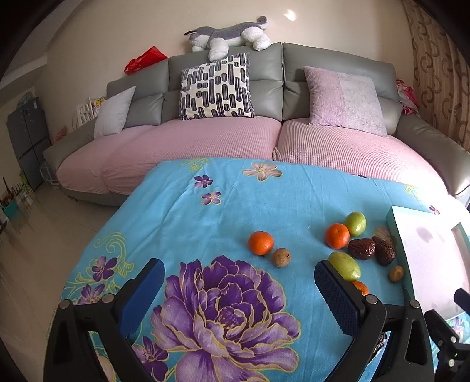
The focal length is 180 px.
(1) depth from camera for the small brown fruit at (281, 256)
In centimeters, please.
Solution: Around 22.3 cm
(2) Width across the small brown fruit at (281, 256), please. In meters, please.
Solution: Around 0.026 m
